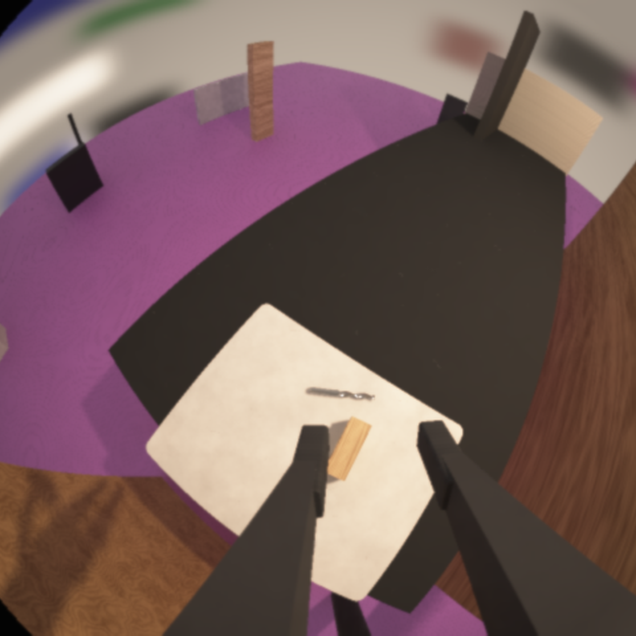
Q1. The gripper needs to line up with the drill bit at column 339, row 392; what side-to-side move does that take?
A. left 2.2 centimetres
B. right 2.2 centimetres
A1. A

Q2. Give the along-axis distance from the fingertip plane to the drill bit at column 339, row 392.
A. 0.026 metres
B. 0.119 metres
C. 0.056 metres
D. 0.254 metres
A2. D

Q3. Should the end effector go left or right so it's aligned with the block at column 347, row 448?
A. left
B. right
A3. A

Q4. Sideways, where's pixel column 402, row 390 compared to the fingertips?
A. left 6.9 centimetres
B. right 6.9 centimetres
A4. B

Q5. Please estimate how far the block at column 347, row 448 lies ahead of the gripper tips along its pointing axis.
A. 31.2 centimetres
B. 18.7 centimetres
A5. B

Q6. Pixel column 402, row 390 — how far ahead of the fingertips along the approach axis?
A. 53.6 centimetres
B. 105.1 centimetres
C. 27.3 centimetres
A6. C

